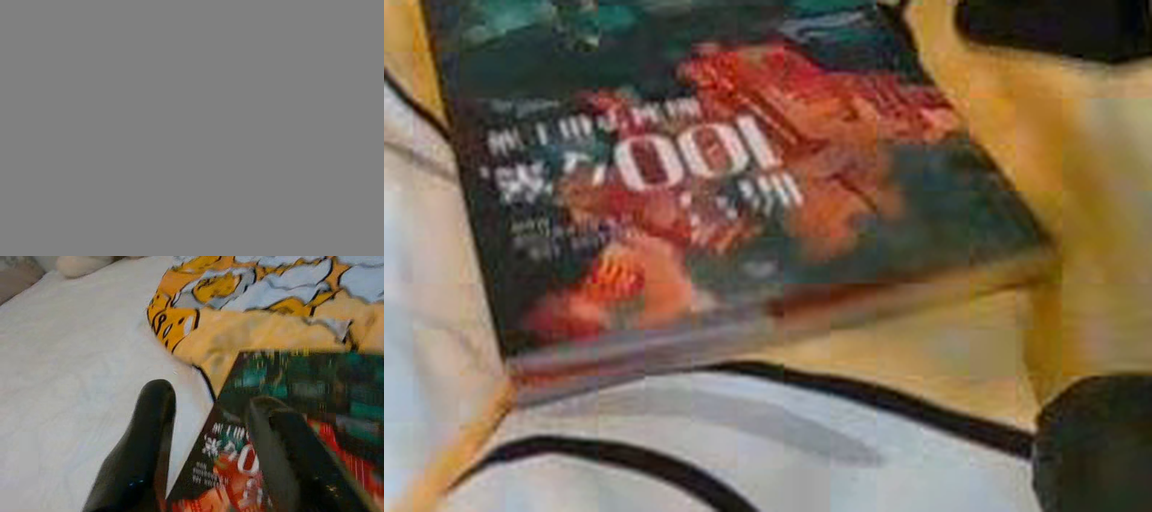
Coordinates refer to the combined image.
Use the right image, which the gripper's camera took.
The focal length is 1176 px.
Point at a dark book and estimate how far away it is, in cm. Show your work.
Position in the image: (727, 142)
Endpoints: (461, 182), (927, 74)
Span in pixels = √((927 − 461)² + (182 − 74)²) = 478 px
Real span ≈ 13.9 cm
Depth = focal length × real span ÷ span in pixels = 1176 × 13.9 ÷ 478 = 34.2 cm
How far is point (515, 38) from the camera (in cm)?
37.1
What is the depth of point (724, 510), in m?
0.253
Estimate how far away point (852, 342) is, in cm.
28.0
